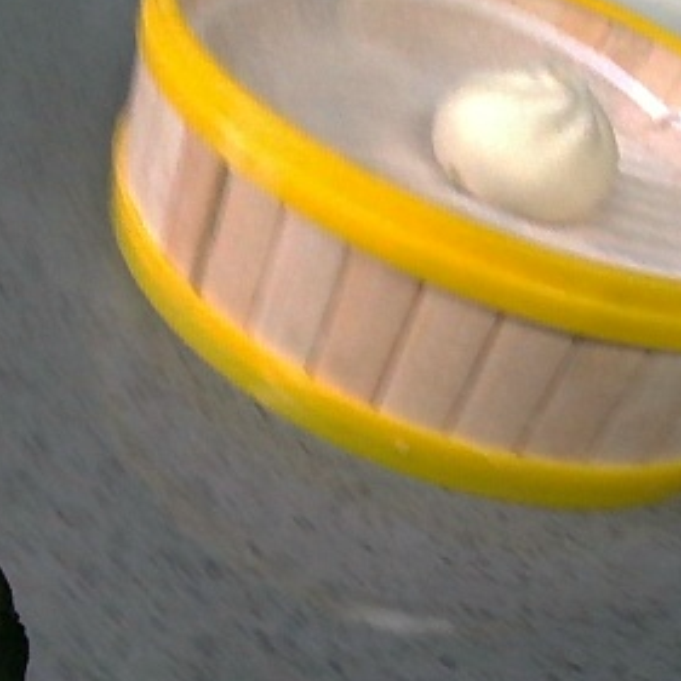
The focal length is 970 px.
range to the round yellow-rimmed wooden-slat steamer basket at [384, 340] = 21.4 cm.
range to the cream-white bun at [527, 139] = 27.4 cm.
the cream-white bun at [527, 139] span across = 5.7 cm.
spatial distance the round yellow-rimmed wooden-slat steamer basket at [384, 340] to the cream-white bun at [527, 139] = 9.7 cm.
